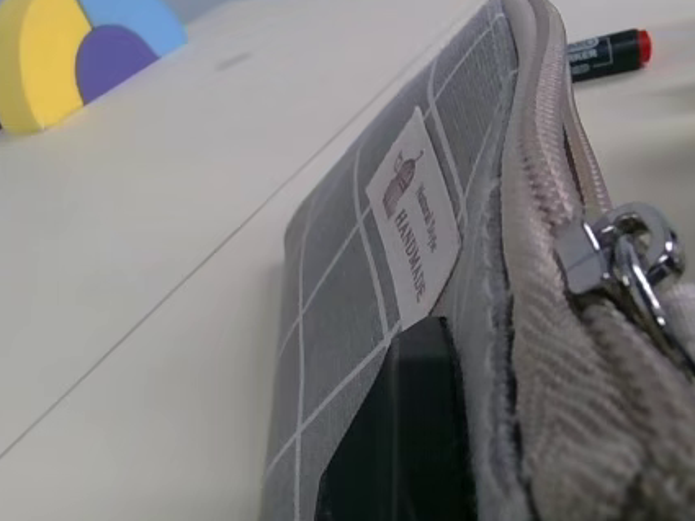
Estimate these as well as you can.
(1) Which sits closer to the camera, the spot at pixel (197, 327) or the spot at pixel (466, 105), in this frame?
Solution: Going with the spot at pixel (466, 105).
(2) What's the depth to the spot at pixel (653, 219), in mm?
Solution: It's roughly 73 mm from the lens.
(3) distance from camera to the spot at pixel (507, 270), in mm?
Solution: Around 75 mm.
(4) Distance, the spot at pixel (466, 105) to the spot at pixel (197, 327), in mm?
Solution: 147 mm or so.
